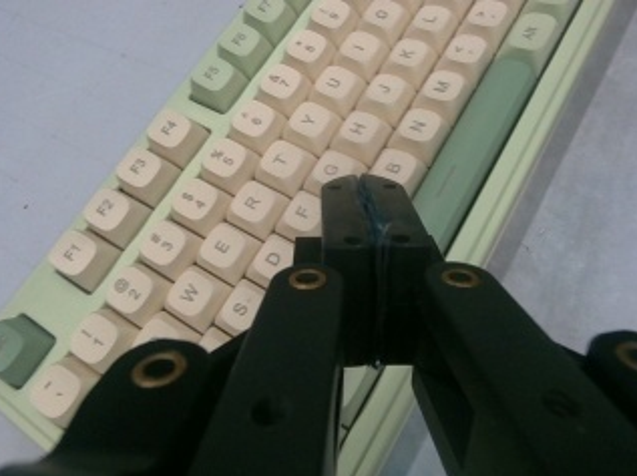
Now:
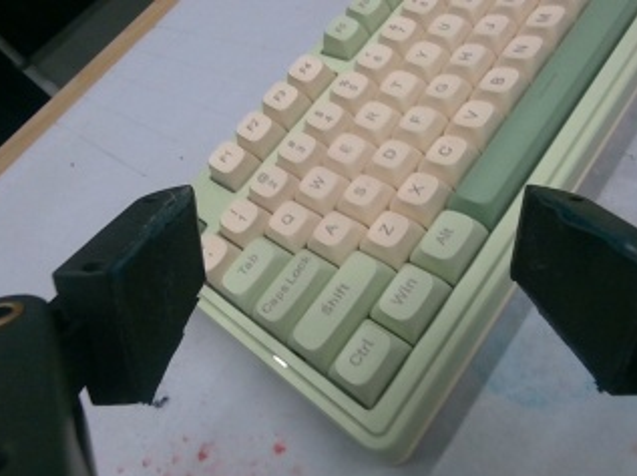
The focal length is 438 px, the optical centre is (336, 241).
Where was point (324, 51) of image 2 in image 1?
[193, 97]
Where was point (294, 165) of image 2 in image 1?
[160, 267]
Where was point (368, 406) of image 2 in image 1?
out of view
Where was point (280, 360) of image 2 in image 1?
out of view
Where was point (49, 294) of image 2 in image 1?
out of view
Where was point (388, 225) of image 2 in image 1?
hidden
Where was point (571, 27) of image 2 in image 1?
[471, 99]
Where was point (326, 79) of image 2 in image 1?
[196, 141]
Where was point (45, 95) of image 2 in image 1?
out of view
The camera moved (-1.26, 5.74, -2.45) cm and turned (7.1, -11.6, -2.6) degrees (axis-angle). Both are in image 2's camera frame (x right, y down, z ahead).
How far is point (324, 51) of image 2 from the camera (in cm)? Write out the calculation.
Match in image 1: (193, 97)
Lens distortion: small
With the camera's turn undone = (193, 97) rotated by (-7.1, 11.6, 2.6) degrees = (294, 156)
Parallax in y = 156 − 51 = 105 px
Pixels from centre = 156 − 241 = -85 px
Depth = (focal length × move down − pixels from centre × move ahead) / parallax = (438 × 5.74 − (-85) × (-2.45)) / 105 = (2514.12 − 208.25) / 105 = 2305.87 / 105 = 22.0 cm
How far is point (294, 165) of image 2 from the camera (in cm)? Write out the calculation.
Match in image 1: (160, 267)
Lens distortion: small
With the camera's turn undone = (160, 267) rotated by (-7.1, 11.6, 2.6) degrees = (253, 313)
Parallax in y = 313 − 165 = 148 px
Pixels from centre = 313 − 241 = 72 px
Depth = (focal length × move down − pixels from centre × move ahead) / parallax = (438 × 5.74 − 72 × (-2.45)) / 148 = (2514.12 − (-176.4)) / 148 = 2690.52 / 148 = 18.2 cm
